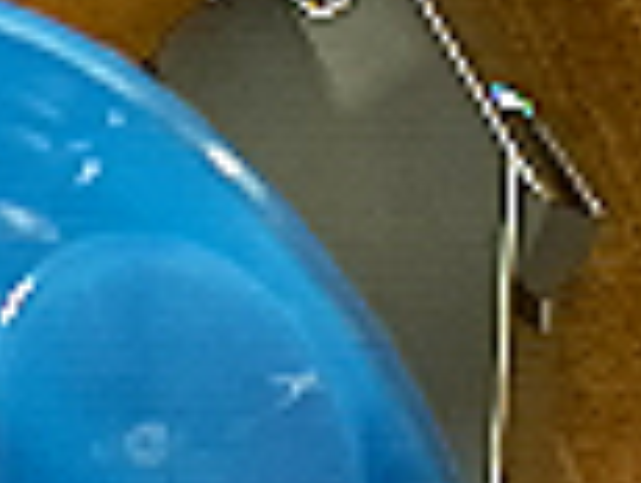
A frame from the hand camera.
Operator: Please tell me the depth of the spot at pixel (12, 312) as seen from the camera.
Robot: That's 7.4 inches.
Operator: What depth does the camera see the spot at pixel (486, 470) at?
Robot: The camera is 21.9 inches from the spot at pixel (486, 470).
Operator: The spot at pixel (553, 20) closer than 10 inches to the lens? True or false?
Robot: false
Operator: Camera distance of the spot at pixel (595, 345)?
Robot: Close to 32.7 inches.
